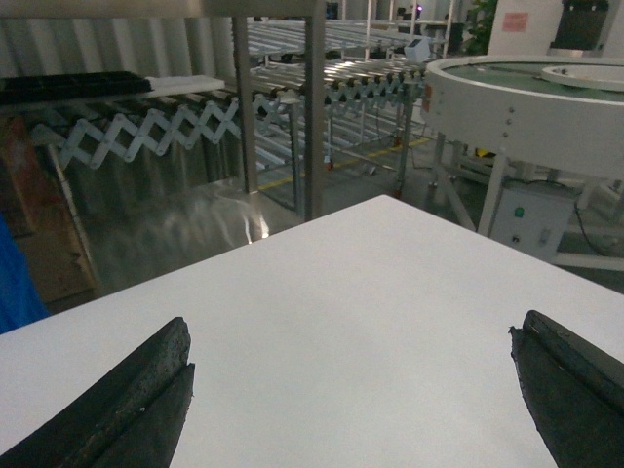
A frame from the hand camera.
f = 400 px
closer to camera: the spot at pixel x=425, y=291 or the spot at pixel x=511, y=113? spot at pixel x=425, y=291
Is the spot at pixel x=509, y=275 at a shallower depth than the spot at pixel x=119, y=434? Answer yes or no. no
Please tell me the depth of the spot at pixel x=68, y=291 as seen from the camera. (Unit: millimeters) 922
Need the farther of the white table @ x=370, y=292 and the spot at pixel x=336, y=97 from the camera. spot at pixel x=336, y=97
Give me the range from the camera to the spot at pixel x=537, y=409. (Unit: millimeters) 86
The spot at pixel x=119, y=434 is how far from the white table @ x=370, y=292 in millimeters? 478
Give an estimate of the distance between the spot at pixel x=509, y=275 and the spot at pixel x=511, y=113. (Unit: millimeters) 1092
